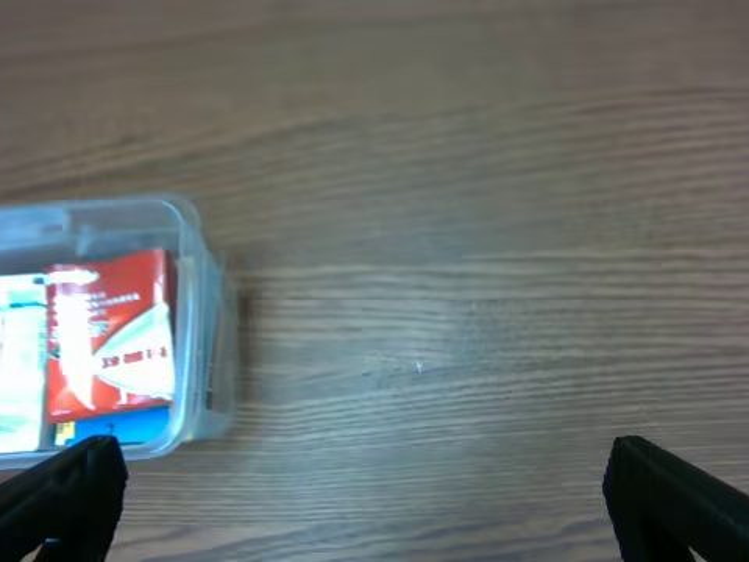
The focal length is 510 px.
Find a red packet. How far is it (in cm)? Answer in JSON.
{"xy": [110, 353], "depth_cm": 27.4}
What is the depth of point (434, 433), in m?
0.312
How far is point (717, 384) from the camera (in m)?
0.305
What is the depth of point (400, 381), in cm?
32.3
